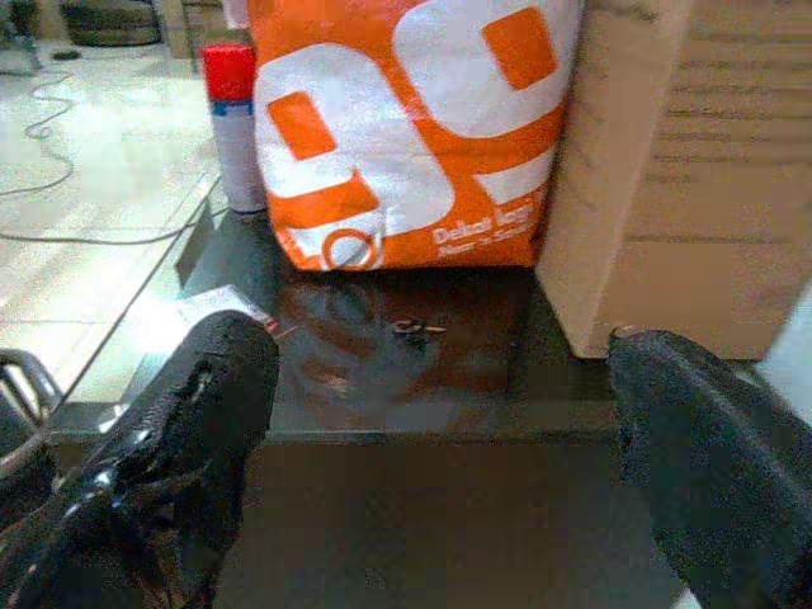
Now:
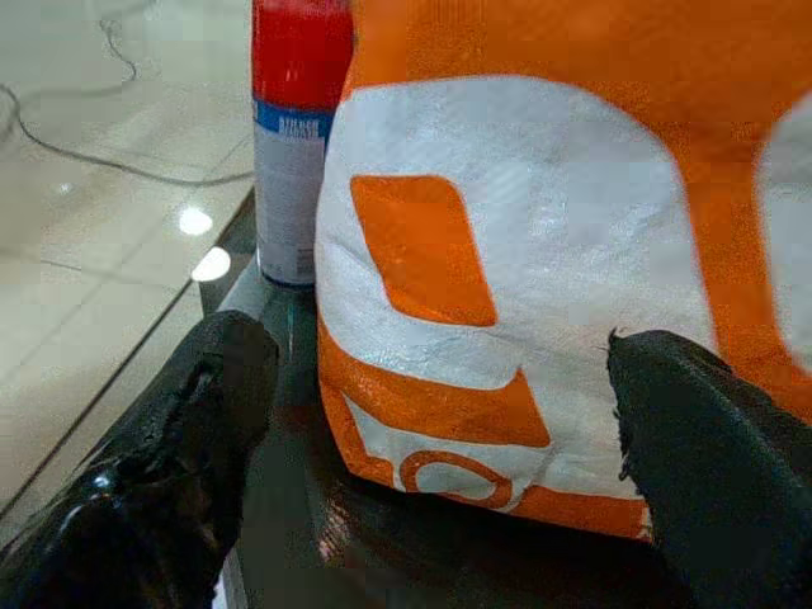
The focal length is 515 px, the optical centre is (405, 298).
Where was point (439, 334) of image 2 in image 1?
[316, 162]
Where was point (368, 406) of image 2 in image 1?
[301, 223]
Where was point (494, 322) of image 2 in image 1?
[336, 146]
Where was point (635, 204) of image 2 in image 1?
[370, 80]
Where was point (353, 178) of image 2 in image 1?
[267, 105]
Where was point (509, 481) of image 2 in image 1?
[372, 236]
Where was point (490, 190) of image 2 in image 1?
[319, 91]
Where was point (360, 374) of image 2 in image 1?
[293, 206]
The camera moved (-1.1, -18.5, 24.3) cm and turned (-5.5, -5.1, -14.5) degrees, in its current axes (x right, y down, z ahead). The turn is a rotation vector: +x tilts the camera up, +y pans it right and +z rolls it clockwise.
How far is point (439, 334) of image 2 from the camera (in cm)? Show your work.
Same point in image 1: (316, 162)
Lens distortion: small
Corrected for the turn = (316, 162) rotated by (5.5, 5.1, 14.5) degrees = (404, 97)
Shift in y = 97 − 334 = -237 px
Pixels from centre = 97 − 298 = -201 px
Depth = (focal length × move down − pixels from centre × move ahead) / shift = (515 × (-18.5) − (-201) × 24.3) / (-237) = (-9527.5 − (-4884.3)) / (-237) = -4643.2 / (-237) = 19.6 cm
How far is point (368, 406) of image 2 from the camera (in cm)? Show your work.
Same point in image 1: (301, 223)
Lens distortion: small
Corrected for the turn = (301, 223) rotated by (5.5, 5.1, 14.5) degrees = (374, 155)
Shift in y = 155 − 406 = -251 px
Pixels from centre = 155 − 298 = -143 px
Depth = (focal length × move down − pixels from centre × move ahead) / shift = (515 × (-18.5) − (-143) × 24.3) / (-251) = (-9527.5 − (-3474.9)) / (-251) = -6052.6 / (-251) = 24.1 cm
